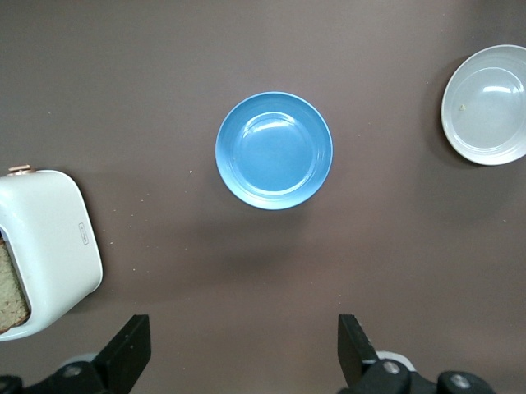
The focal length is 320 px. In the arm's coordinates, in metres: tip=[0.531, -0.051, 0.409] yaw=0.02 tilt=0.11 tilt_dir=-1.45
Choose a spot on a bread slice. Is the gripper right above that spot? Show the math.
Bread slice: at (13, 304)
Going straight down, the gripper lands at: (257, 189)
Gap right in the image ≈ -0.318 m
Gap up in the image ≈ -0.115 m
Image right, in the arm's axes = (cos(yaw), sin(yaw)) = (cos(0.02), sin(0.02)) = (1.000, 0.020)
Image up, in the arm's axes = (-sin(yaw), cos(yaw)) = (-0.020, 1.000)
Move = gap right * image right + gap up * image up = -0.318 * (1.000, 0.020) + (-0.115) * (-0.020, 1.000) = (-0.316, -0.121) m
New position = tip + move = (0.531, -0.051) + (-0.316, -0.121) = (0.215, -0.172) m
Distance to move = sqrt((-0.316)^2 + (-0.121)^2) = 0.338 m
Lined up (within 0.02 m)? 0.338 >= 0.02, so no
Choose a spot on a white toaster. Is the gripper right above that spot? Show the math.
White toaster: at (46, 230)
Going straight down, the gripper lands at: (257, 189)
Gap right in the image ≈ -0.300 m
Gap up in the image ≈ -0.032 m
Image right, in the arm's axes = (cos(yaw), sin(yaw)) = (cos(0.02), sin(0.02)) = (1.000, 0.020)
Image up, in the arm's axes = (-sin(yaw), cos(yaw)) = (-0.020, 1.000)
Move = gap right * image right + gap up * image up = -0.300 * (1.000, 0.020) + (-0.032) * (-0.020, 1.000) = (-0.299, -0.038) m
New position = tip + move = (0.531, -0.051) + (-0.299, -0.038) = (0.232, -0.089) m
Distance to move = sqrt((-0.299)^2 + (-0.038)^2) = 0.301 m
Lined up (within 0.02 m)? 0.301 >= 0.02, so no
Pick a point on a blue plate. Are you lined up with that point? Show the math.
Blue plate: at (274, 143)
Going straight down, the gripper lands at: (257, 189)
Gap right in the image ≈ 0.033 m
Gap up in the image ≈ 0.080 m
Image right, in the arm's axes = (cos(yaw), sin(yaw)) = (cos(0.02), sin(0.02)) = (1.000, 0.020)
Image up, in the arm's axes = (-sin(yaw), cos(yaw)) = (-0.020, 1.000)
Move = gap right * image right + gap up * image up = 0.033 * (1.000, 0.020) + 0.080 * (-0.020, 1.000) = (0.031, 0.081) m
New position = tip + move = (0.531, -0.051) + (0.031, 0.081) = (0.562, 0.030) m
Distance to move = sqrt(0.031^2 + 0.081^2) = 0.087 m
Lined up (within 0.02 m)? 0.087 >= 0.02, so no
